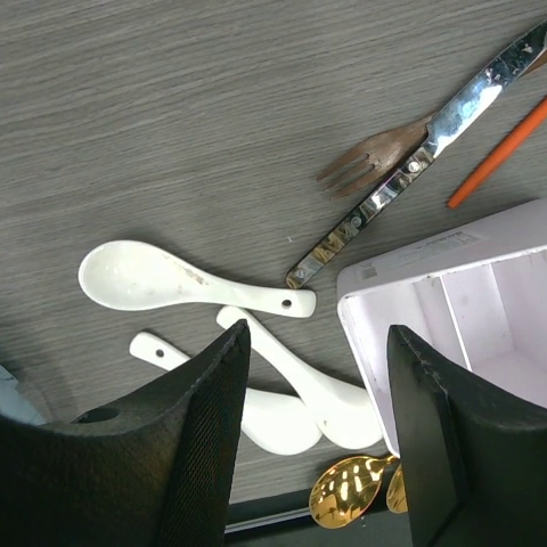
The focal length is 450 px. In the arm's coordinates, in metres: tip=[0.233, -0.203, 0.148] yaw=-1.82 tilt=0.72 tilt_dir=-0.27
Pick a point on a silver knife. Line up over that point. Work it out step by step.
Silver knife: pixel (462, 111)
Where the gripper would land: (321, 272)
Gap right in the image ≈ 0.081 m
Gap up in the image ≈ 0.094 m
Image right, in the arm's axes = (cos(yaw), sin(yaw)) = (cos(-1.82), sin(-1.82)) = (-0.247, -0.969)
Image up, in the arm's axes = (-sin(yaw), cos(yaw)) = (0.969, -0.247)
Move = gap right · image right + gap up · image up = 0.081 · (-0.247, -0.969) + 0.094 · (0.969, -0.247) = (0.071, -0.102) m
Target = tip + move = (0.233, -0.203) + (0.071, -0.102) = (0.304, -0.305) m
Distance to move = √(0.071² + (-0.102)²) = 0.124 m
Lined up before moving (within 0.02 m)? 0.124 ≥ 0.02, so no
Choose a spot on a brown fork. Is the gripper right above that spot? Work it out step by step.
Brown fork: pixel (368, 160)
Where the gripper would land: (321, 272)
Gap right in the image ≈ 0.028 m
Gap up in the image ≈ 0.067 m
Image right, in the arm's axes = (cos(yaw), sin(yaw)) = (cos(-1.82), sin(-1.82)) = (-0.247, -0.969)
Image up, in the arm's axes = (-sin(yaw), cos(yaw)) = (0.969, -0.247)
Move = gap right · image right + gap up · image up = 0.028 · (-0.247, -0.969) + 0.067 · (0.969, -0.247) = (0.058, -0.044) m
Target = tip + move = (0.233, -0.203) + (0.058, -0.044) = (0.291, -0.247) m
Distance to move = √(0.058² + (-0.044)²) = 0.073 m
Lined up (within 0.02 m)? 0.073 ≥ 0.02, so no
